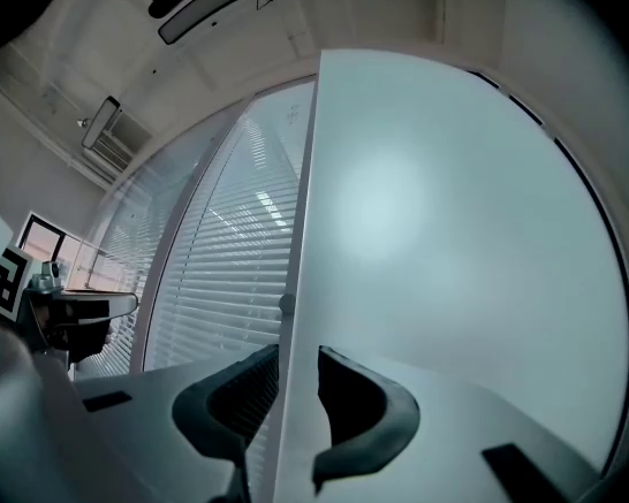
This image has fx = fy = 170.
sensor-to-point (167, 203) distance: 0.528 m
nearer to lens (point (263, 309) / point (248, 190)): point (263, 309)
sensor-to-point (192, 228) distance: 0.424 m
distance camera to point (219, 184): 0.474 m
